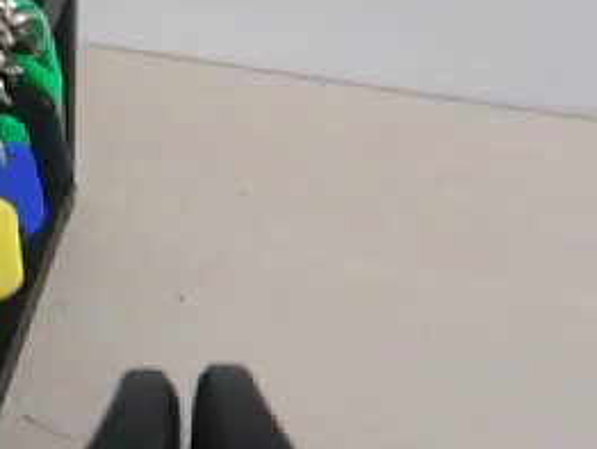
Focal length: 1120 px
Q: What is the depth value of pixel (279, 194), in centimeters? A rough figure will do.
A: About 59 centimeters.
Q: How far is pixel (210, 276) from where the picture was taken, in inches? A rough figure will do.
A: The camera is 22 inches from pixel (210, 276).
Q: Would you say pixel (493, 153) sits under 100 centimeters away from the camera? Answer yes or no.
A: Yes.
